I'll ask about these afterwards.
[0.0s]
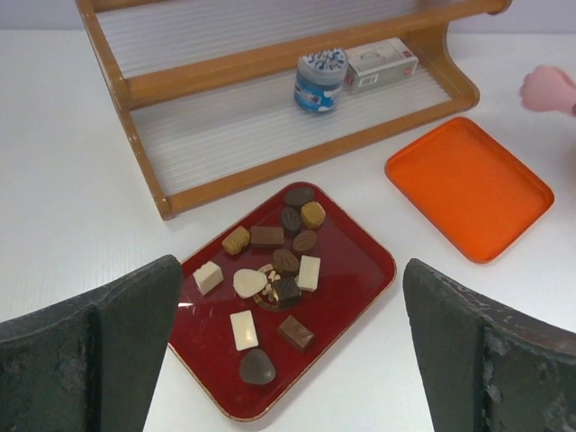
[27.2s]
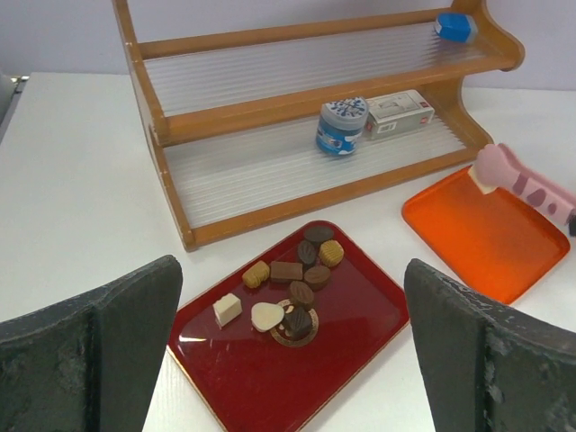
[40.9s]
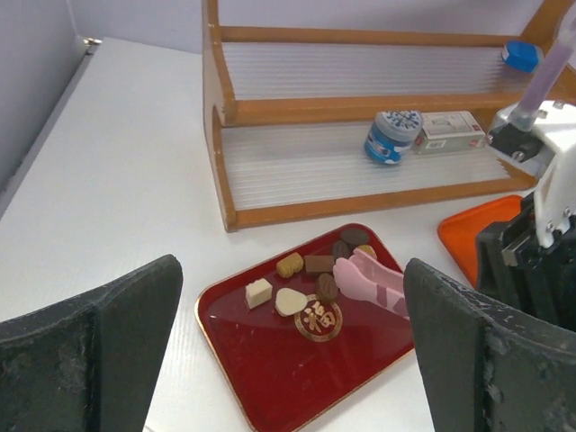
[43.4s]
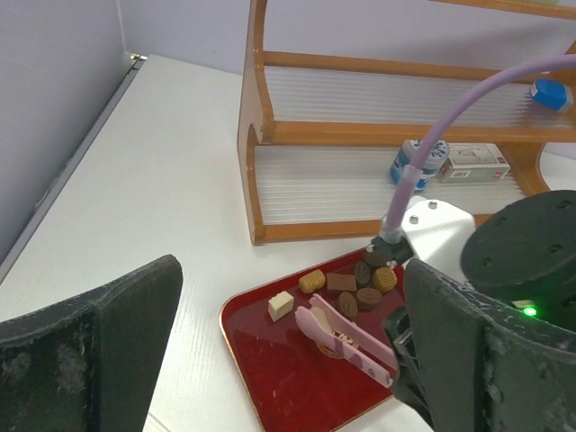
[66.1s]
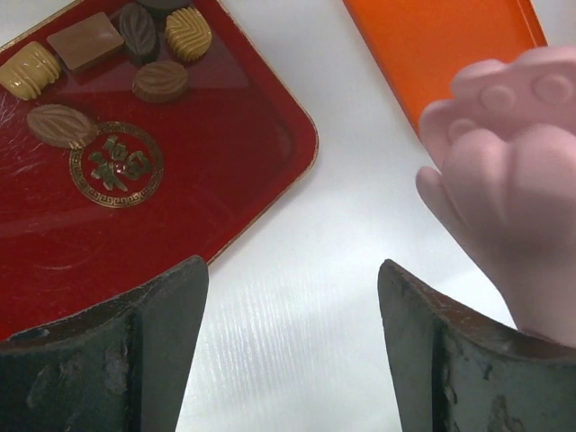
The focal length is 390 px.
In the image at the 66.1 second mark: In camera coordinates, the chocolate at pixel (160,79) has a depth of two hundred fifty-four millimetres.
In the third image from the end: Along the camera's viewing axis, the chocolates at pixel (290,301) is four hundred twenty-five millimetres out.
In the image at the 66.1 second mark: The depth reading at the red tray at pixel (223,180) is two hundred seventy-nine millimetres.
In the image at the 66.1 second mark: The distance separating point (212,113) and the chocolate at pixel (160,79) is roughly forty millimetres.
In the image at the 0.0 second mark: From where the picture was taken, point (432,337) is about one hundred twelve millimetres away.
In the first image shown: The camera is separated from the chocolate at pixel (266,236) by four hundred thirty-five millimetres.
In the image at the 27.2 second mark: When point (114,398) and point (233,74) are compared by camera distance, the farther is point (233,74).
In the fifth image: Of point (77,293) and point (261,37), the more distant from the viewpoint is point (261,37).
